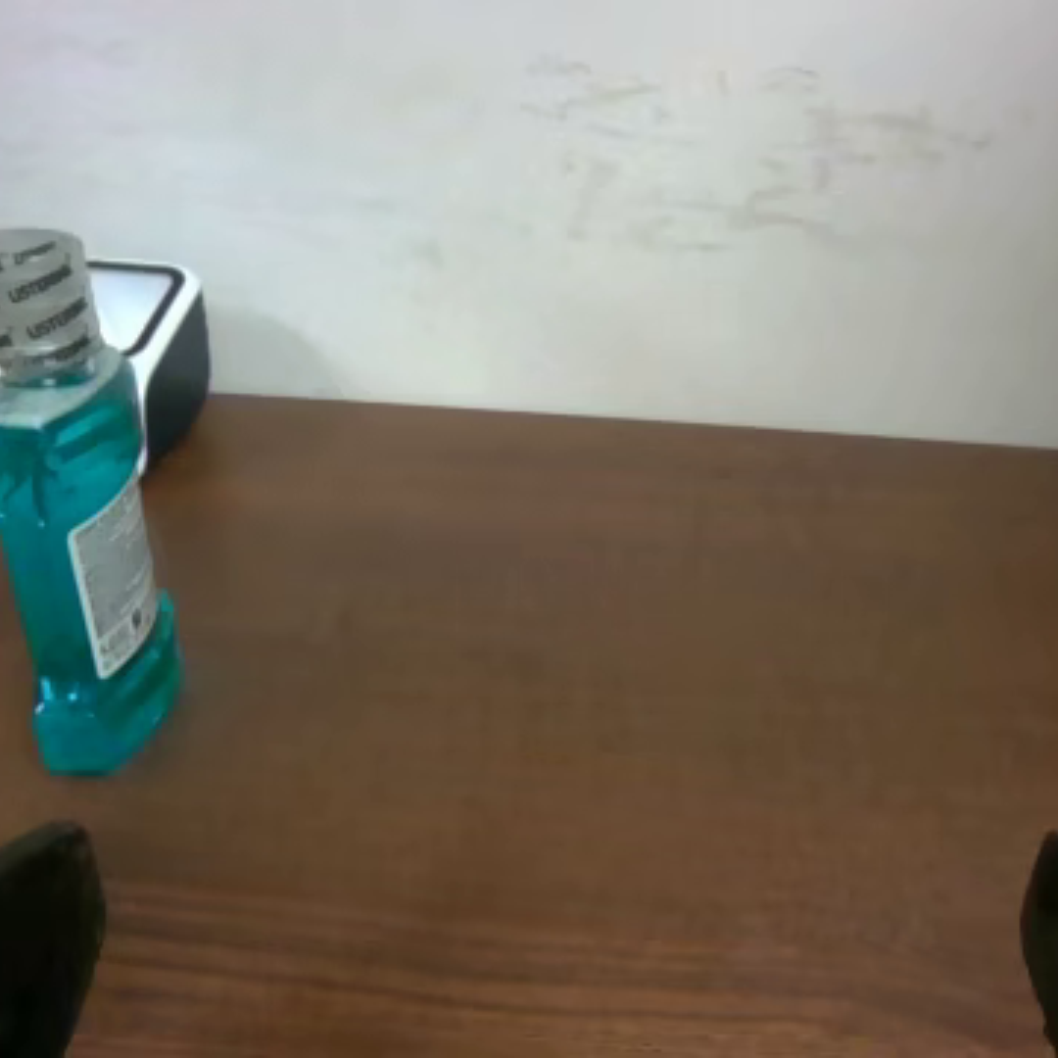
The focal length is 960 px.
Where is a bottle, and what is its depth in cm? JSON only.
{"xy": [54, 436], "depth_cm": 27.1}
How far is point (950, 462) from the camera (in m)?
0.61
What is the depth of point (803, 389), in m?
0.63
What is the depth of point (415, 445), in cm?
58.2
